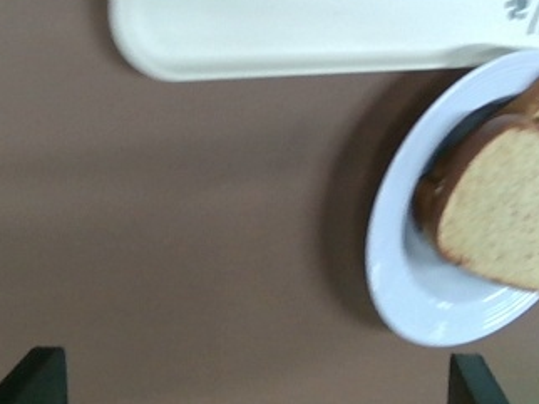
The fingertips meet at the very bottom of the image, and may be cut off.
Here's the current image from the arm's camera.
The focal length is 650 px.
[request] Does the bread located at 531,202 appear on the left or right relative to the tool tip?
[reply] Should be right.
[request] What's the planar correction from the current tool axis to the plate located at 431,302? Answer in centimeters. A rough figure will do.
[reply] Move 10 cm right and 7 cm down.
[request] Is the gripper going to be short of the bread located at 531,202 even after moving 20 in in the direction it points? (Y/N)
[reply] N
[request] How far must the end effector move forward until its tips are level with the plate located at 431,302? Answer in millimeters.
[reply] 285 mm more.
